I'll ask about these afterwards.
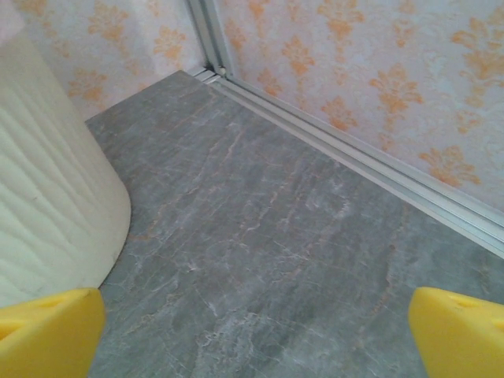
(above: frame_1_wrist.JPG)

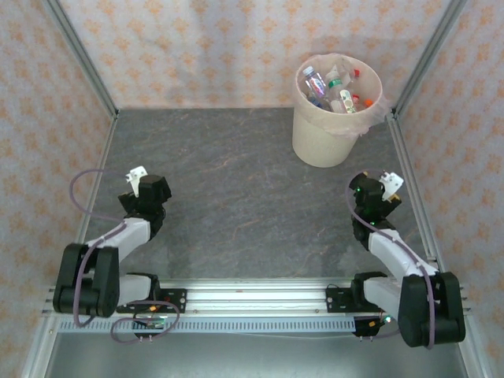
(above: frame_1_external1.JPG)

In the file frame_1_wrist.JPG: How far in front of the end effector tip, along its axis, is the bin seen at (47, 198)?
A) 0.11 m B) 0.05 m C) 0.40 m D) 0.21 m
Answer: A)
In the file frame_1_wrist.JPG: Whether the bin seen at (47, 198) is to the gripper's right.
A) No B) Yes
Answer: A)
